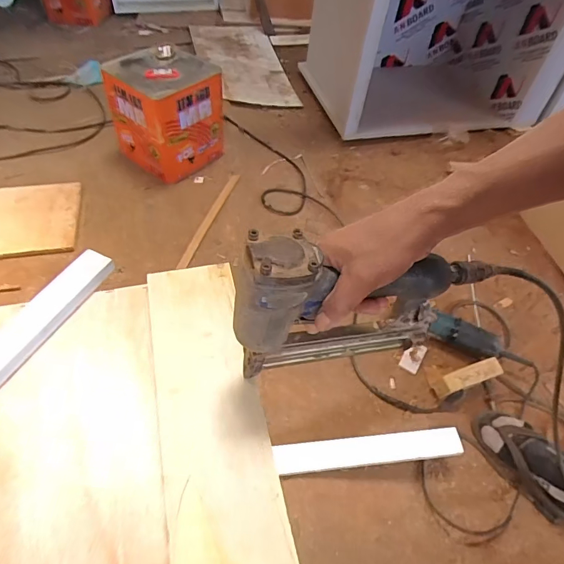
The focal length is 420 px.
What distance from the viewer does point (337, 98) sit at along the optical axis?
1.661 m

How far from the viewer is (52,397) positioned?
409 mm

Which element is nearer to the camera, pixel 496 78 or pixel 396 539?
pixel 396 539

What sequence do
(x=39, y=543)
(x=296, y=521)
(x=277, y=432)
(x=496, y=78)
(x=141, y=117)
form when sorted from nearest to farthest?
(x=39, y=543) → (x=296, y=521) → (x=277, y=432) → (x=141, y=117) → (x=496, y=78)

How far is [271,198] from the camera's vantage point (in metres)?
1.191

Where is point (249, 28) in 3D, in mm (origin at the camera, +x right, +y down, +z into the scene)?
(-149, -1148, 1879)

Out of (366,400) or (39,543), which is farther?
(366,400)

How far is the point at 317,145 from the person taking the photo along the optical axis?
1394mm

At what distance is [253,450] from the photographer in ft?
1.236

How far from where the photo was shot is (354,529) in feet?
2.313

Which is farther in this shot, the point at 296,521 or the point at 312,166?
the point at 312,166

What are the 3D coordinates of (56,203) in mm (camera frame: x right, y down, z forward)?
(-568, -198, 1045)

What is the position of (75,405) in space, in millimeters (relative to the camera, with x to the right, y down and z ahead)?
(-203, 122, 409)

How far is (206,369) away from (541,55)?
1.610 meters

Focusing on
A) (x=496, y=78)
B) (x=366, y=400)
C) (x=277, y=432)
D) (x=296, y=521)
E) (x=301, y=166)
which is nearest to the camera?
(x=296, y=521)

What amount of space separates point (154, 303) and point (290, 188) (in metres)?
0.852

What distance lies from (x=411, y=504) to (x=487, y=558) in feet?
0.492

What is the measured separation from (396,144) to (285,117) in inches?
15.89

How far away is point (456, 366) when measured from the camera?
93.5 cm

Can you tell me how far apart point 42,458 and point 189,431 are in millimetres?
134

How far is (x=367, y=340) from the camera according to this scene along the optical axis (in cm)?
43.3

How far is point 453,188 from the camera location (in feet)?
1.012

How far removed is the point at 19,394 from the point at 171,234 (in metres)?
0.705
